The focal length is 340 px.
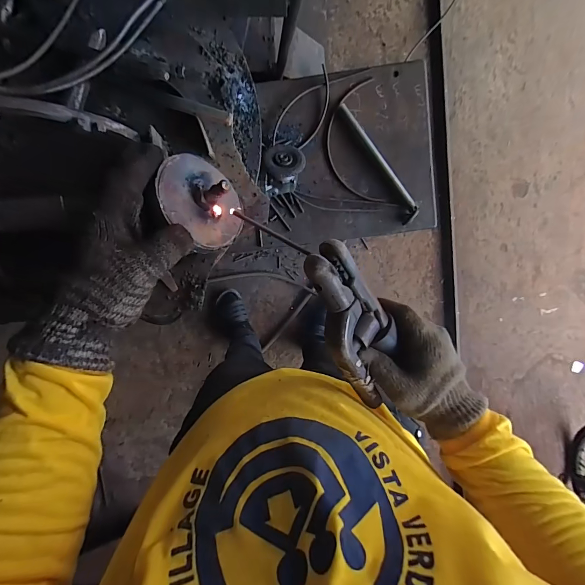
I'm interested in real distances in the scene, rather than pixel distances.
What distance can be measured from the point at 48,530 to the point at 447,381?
0.343 m

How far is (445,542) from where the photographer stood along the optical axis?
0.197m

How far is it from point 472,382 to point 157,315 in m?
1.148

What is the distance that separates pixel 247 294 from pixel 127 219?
3.111 feet

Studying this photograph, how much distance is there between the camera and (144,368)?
4.157 feet

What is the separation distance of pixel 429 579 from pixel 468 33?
1.509 meters

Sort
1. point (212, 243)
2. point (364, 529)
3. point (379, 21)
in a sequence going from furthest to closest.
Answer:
point (379, 21)
point (212, 243)
point (364, 529)

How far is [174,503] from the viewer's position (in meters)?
0.246

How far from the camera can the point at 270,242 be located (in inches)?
27.91

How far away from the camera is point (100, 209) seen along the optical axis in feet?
0.905

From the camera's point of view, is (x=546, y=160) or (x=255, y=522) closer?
(x=255, y=522)

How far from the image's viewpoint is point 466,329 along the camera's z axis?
1.264 metres

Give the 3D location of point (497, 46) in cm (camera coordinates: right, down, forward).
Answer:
(70.3, -84.5, 118.2)

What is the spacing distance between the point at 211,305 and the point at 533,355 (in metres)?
1.235

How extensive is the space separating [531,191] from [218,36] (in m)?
1.288

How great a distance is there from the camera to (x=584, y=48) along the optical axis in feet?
4.067

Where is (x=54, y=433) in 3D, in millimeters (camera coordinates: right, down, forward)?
(-177, 104, 255)

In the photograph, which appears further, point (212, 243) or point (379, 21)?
point (379, 21)

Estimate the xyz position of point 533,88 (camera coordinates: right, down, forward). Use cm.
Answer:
(84.6, -71.6, 120.7)

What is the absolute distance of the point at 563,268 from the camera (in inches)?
51.73

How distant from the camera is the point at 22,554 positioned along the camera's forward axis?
0.232 metres

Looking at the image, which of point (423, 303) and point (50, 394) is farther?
point (423, 303)

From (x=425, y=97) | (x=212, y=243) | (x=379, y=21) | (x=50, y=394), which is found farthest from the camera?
(x=379, y=21)
